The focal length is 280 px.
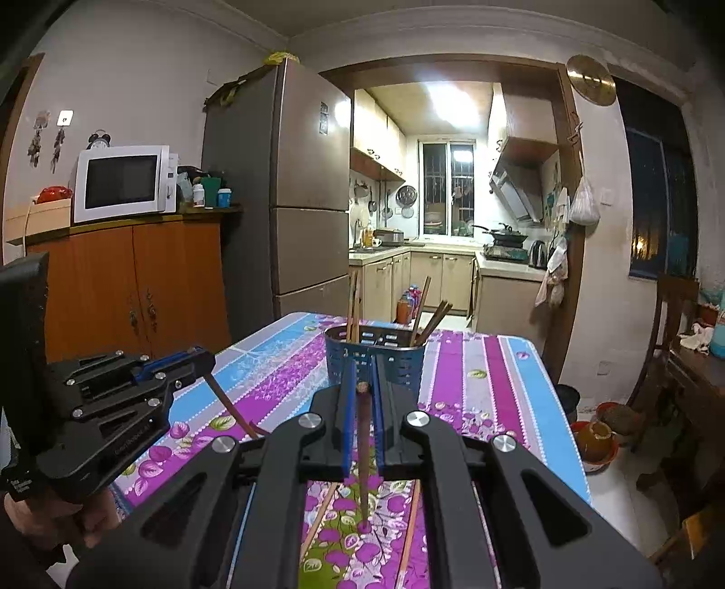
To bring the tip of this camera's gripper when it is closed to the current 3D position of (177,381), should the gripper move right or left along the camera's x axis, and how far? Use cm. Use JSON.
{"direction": "left", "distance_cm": 11.3}

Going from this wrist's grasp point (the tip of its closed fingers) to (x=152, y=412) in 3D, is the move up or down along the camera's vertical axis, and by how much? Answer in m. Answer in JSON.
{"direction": "down", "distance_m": 0.018}

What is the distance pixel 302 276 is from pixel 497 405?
0.937m

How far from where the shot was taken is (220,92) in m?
0.981

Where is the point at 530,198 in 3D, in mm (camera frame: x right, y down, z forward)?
(1371, -837, 1879)

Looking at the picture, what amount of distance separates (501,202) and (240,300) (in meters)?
3.163

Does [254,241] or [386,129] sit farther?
[386,129]

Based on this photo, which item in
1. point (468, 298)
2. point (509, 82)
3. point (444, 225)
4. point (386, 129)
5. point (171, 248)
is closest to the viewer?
point (171, 248)

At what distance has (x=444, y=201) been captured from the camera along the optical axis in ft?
11.388

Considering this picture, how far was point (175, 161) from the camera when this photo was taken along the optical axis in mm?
775

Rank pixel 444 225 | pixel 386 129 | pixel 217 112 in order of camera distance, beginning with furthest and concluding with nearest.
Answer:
pixel 444 225
pixel 386 129
pixel 217 112

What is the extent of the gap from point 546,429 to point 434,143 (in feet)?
12.466

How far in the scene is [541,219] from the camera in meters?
1.872

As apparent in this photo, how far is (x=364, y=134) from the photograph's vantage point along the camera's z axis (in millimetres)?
2062

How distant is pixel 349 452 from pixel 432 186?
12.652 ft

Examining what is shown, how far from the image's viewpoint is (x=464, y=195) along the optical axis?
3363 millimetres

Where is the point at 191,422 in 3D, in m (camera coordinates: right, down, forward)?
(-0.290, 0.207, 0.369)

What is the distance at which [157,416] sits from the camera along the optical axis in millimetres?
100

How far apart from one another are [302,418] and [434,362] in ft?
1.852

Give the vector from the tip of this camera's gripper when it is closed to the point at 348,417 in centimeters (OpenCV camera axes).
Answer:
(-0.6, 0.0, -4.7)

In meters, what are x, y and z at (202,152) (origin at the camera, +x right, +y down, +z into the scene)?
(-0.873, -0.800, 1.159)

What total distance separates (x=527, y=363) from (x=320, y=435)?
65.0 centimetres

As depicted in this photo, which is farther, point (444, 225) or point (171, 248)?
point (444, 225)

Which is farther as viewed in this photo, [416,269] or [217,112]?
[416,269]

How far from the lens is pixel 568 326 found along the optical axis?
125.6cm

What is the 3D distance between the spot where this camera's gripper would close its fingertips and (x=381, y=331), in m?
0.312

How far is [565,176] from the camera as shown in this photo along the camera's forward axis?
119.2 cm
